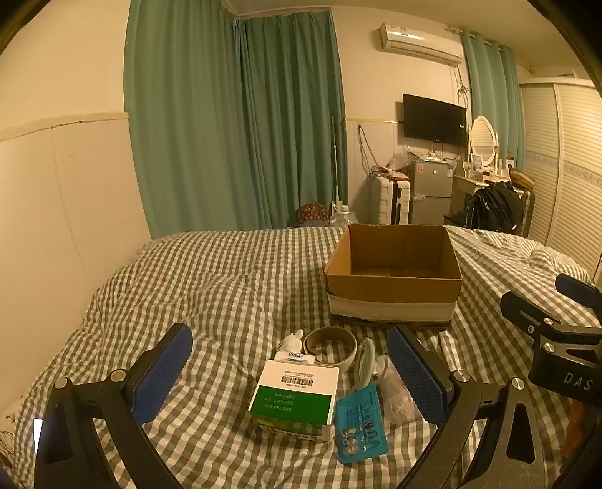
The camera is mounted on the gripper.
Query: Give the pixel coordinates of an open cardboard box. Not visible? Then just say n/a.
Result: (395, 289)
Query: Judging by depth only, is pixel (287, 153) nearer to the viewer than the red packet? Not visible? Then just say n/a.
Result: n/a
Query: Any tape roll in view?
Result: Yes.
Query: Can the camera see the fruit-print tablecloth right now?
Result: No.
